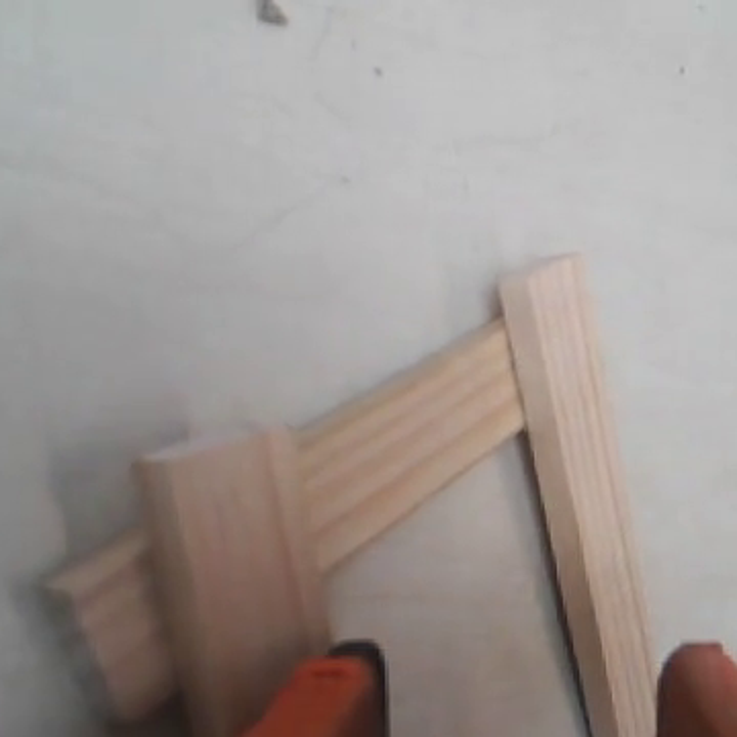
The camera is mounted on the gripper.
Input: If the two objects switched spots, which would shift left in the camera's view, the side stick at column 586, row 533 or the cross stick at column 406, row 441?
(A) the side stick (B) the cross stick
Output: (A)
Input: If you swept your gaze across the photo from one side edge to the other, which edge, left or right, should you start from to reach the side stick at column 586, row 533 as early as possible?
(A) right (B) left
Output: (A)
